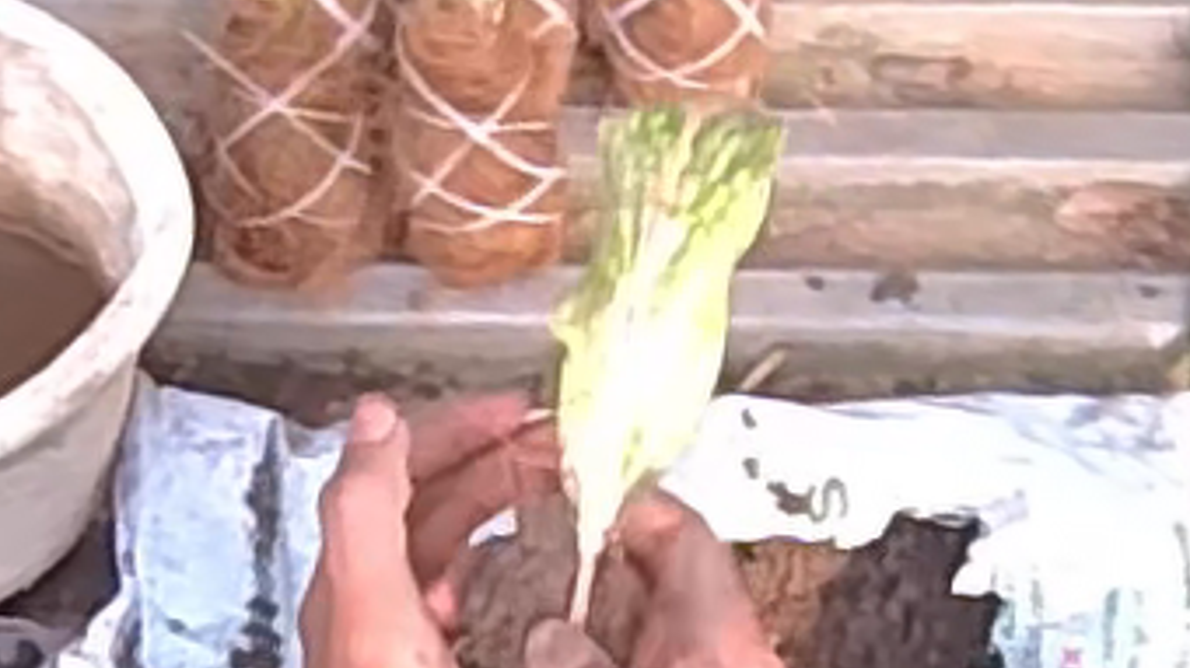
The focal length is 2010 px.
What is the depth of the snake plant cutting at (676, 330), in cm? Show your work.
Opposite edges: (697, 103), (577, 621)
True span: about 12.4 cm
Apparent span = sqrt((697 - 577)^2 + (621 - 103)^2) = 532 px
Depth = focal length * true span / apparent span = 2010 * 12.4 / 532 = 46.8 cm
